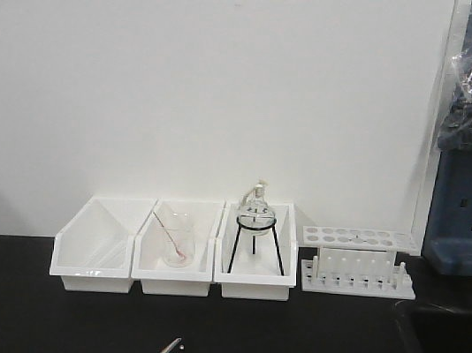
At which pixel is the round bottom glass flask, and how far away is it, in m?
(256, 217), 0.904 m
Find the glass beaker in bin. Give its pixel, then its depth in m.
(178, 229), 1.015 m
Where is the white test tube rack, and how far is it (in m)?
(348, 260), 0.900 m
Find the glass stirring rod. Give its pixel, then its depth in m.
(179, 252), 0.966 m
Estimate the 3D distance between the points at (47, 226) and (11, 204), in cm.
9.7
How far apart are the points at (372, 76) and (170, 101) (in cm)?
41.6
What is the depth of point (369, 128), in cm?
90.2
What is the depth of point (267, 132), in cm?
92.5
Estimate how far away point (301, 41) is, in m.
0.848
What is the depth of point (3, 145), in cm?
98.9
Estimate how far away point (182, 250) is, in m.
0.968
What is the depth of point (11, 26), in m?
0.880
